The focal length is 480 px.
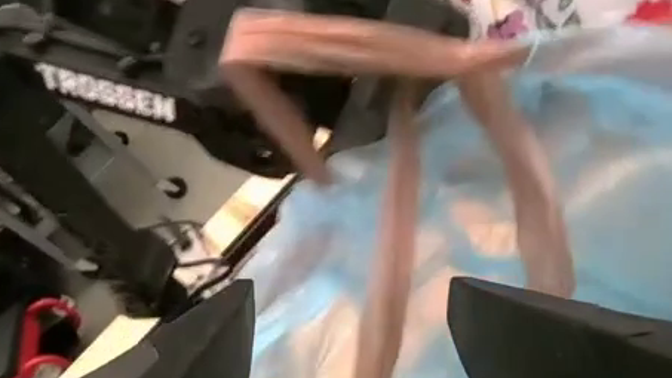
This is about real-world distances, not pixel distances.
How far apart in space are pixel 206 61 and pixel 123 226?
41.0 cm

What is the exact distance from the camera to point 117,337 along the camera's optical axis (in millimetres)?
694

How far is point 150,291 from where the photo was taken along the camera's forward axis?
530 millimetres

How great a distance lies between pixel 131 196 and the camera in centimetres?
264.7

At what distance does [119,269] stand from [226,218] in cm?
26.7

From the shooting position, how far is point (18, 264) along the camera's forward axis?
2.283m

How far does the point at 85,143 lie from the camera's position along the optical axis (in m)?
2.580

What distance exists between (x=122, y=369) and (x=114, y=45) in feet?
0.466

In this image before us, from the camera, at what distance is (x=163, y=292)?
564mm

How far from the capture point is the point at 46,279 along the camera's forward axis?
2.368 meters

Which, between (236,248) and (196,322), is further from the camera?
(236,248)

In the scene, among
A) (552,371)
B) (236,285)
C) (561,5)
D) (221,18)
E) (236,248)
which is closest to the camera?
(552,371)

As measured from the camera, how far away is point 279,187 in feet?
2.383

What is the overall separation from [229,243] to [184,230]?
0.332ft

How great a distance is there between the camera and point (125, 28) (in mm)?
171

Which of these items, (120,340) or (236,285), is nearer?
(236,285)

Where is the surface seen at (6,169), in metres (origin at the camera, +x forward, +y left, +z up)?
(0.380, 0.272, 0.016)

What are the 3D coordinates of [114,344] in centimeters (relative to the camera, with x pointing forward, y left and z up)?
(68.5, 33.0, -23.2)

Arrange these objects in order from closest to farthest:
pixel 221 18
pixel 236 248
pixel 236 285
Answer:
pixel 236 285 → pixel 221 18 → pixel 236 248

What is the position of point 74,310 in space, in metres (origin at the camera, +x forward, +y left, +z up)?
(2.053, 1.171, -0.545)

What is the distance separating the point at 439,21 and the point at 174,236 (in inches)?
25.44

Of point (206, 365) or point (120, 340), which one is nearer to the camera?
point (206, 365)
